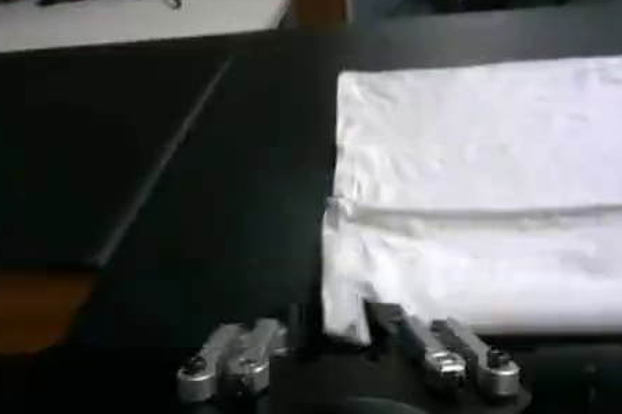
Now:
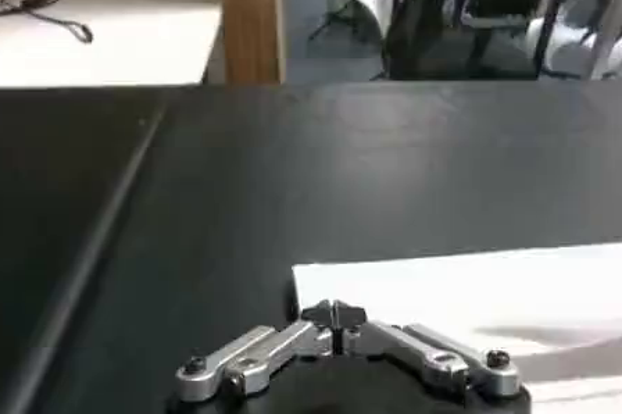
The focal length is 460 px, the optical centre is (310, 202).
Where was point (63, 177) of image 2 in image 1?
[157, 95]
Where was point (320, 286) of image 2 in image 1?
[353, 152]
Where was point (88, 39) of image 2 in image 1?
[177, 6]
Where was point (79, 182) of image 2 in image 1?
[170, 98]
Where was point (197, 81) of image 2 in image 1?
[268, 28]
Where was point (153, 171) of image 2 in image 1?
[227, 89]
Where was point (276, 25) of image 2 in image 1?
out of view
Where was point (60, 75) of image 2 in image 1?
[156, 33]
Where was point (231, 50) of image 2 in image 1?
[305, 16]
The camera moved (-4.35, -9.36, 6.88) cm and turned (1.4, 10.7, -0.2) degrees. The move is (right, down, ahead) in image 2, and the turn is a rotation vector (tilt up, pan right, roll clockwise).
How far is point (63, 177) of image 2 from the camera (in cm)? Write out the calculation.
Same point in image 1: (157, 95)
Lens distortion: small
Corrected for the turn = (157, 95) rotated by (-1.4, -10.7, 0.2) degrees = (56, 97)
Disparity in y = 97 - 177 = -80 px
Pixels from centre = 97 - 202 = -105 px
Depth = (focal length × move down - pixels from centre × move ahead) / disparity = (460 × (-9.36) - (-105) × 6.88) / (-80) = (-4305.6 - (-722.4)) / (-80) = -3583.2 / (-80) = 44.8 cm
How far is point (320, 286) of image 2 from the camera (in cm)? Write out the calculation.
Same point in image 1: (353, 152)
Lens distortion: small
Corrected for the turn = (353, 152) rotated by (-1.4, -10.7, 0.2) degrees = (267, 163)
Disparity in y = 163 - 286 = -123 px
Pixels from centre = 163 - 202 = -39 px
Depth = (focal length × move down - pixels from centre × move ahead) / disparity = (460 × (-9.36) - (-39) × 6.88) / (-123) = (-4305.6 - (-268.32)) / (-123) = -4037.28 / (-123) = 32.8 cm
